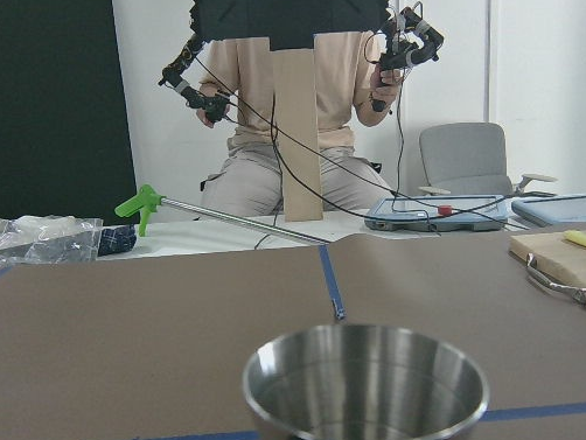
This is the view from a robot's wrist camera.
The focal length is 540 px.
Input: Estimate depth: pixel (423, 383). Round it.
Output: Approx. 0.26 m
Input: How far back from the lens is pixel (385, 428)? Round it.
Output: Approx. 0.26 m
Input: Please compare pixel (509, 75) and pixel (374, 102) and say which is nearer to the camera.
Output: Pixel (374, 102)
